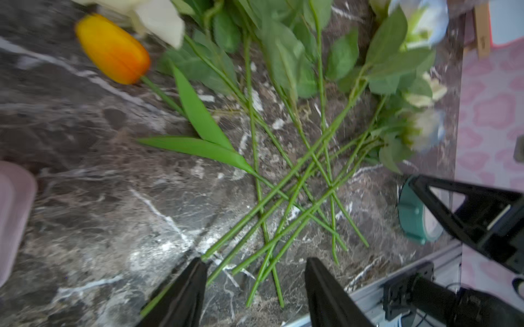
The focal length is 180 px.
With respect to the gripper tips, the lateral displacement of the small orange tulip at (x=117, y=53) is 9.9 centimetres left.
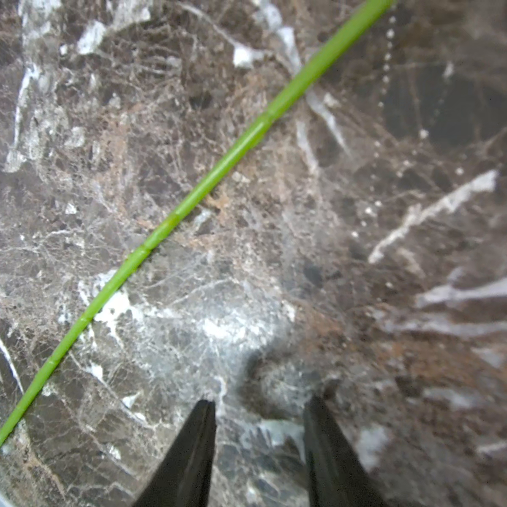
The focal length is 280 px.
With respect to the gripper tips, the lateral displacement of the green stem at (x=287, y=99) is 1.0 centimetres right.
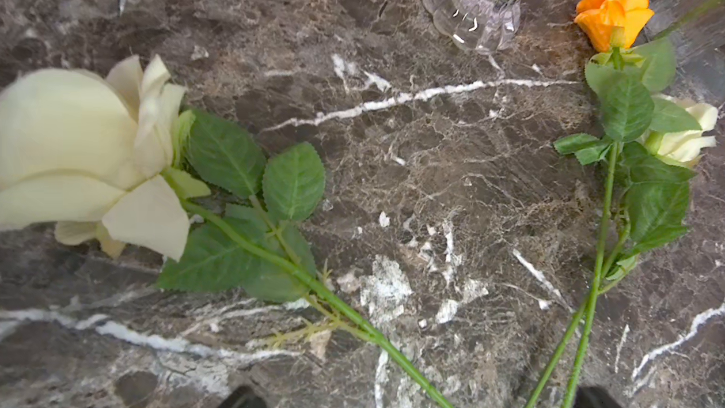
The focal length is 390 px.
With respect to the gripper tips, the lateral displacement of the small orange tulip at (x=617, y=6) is 17.7 centimetres right.
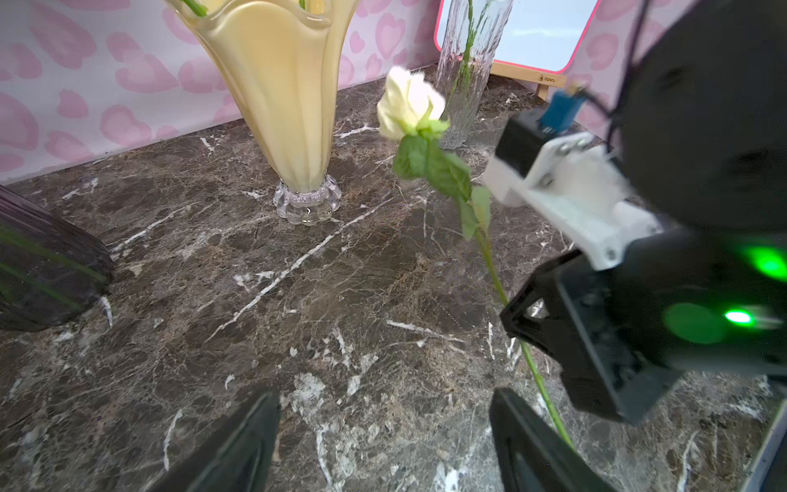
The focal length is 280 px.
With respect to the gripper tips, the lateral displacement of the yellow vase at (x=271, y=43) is 7.7 centimetres left.
